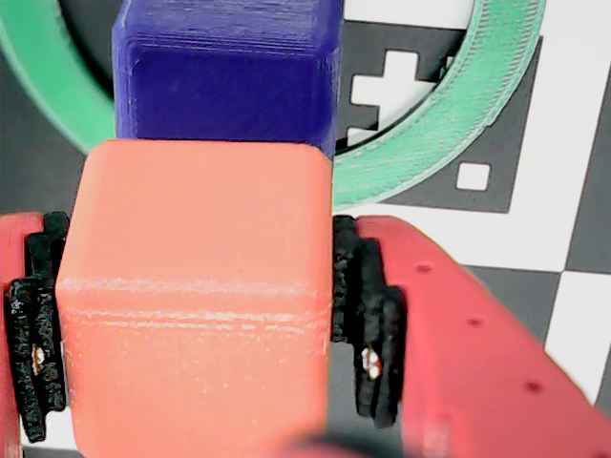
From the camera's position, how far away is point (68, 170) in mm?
101

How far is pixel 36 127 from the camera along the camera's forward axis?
0.098 metres

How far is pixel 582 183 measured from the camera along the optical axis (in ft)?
0.321

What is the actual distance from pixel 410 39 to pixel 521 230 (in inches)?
1.42

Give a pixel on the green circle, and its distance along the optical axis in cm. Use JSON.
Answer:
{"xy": [431, 133], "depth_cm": 9.5}

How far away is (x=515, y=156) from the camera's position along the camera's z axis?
9.7 cm

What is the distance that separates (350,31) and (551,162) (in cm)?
3.7

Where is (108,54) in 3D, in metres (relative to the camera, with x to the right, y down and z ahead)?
(-0.033, -0.026, 0.093)

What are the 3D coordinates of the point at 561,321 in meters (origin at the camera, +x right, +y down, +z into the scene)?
(0.042, 0.017, 0.110)

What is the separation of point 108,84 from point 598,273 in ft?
0.283

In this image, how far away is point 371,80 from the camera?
0.304 ft

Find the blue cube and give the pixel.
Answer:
(228,81)

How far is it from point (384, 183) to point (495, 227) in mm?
20

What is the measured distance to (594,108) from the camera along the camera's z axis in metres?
0.093

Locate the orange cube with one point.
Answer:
(195, 296)

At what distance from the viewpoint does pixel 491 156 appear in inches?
3.81

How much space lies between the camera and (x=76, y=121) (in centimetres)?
9.6
